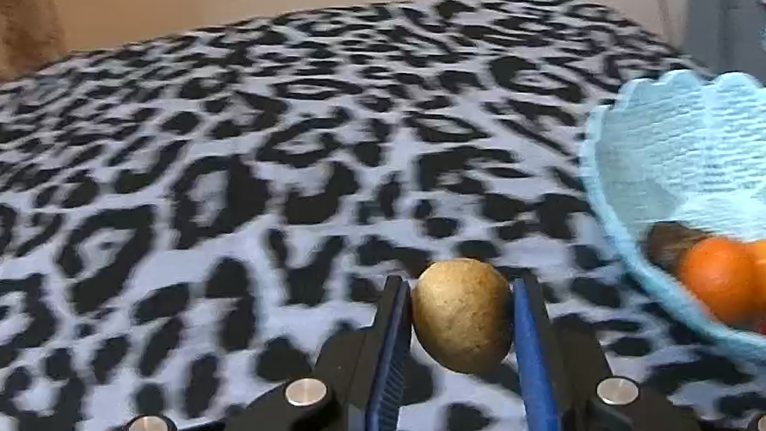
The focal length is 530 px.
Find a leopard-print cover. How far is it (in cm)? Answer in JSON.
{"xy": [148, 226], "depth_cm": 26.9}
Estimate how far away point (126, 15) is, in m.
1.06
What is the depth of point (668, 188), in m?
0.30
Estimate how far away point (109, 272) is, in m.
0.24
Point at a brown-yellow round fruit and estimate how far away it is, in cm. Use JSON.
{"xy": [464, 327], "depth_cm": 11.2}
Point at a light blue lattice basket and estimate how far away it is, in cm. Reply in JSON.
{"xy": [732, 157], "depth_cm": 31.5}
